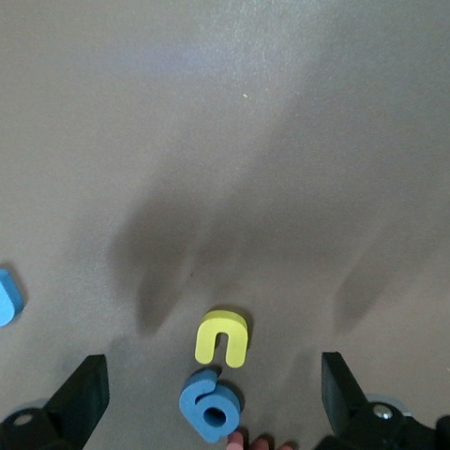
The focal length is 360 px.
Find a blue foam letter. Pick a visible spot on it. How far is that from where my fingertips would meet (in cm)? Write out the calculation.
Where the fingertips would meet: pixel (215, 358), depth ≈ 16.4 cm
Blue foam letter: pixel (209, 405), depth ≈ 17.1 cm
Forward = object depth − fingertip depth = 17.1 − 16.4 = 0.7 cm
Right of the fingertips ≈ -0.3 cm
Down from the fingertips ≈ 2.5 cm
Total distance = √(forward² + right² + down²) = √(0.7² + (-0.3)² + 2.5²) = 2.6 cm
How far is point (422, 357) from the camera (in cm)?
17.5
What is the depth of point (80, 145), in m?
0.154
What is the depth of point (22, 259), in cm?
16.5
